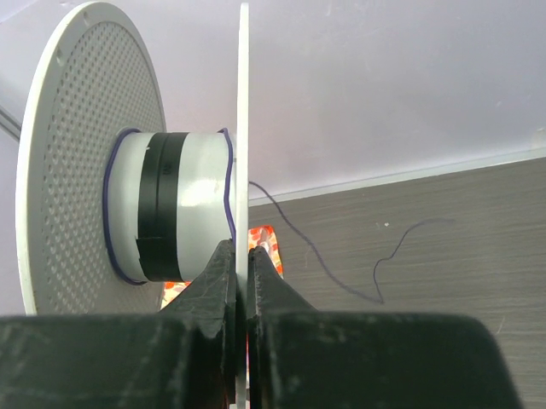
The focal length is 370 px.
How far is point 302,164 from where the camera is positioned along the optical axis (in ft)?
2.785

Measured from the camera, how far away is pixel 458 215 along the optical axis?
70.2cm

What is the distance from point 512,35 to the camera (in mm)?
577

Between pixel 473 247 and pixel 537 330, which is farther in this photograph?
pixel 473 247

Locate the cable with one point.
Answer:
(313, 247)

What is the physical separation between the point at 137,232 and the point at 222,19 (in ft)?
1.816

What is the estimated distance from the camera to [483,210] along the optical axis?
687 mm

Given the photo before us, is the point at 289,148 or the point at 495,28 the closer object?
the point at 495,28

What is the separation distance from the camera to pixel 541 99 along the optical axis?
2.139 ft

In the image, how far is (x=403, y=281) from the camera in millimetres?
666

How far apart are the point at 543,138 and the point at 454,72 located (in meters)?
0.237

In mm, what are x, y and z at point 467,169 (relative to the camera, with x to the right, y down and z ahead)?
(386, -70, 753)

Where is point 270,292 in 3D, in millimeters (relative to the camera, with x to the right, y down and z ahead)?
(-1, 22, 93)

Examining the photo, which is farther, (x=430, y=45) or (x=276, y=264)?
(x=276, y=264)

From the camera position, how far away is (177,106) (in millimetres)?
763

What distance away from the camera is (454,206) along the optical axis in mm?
716

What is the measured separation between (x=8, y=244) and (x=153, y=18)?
0.607 meters

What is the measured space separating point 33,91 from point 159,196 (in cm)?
6.5
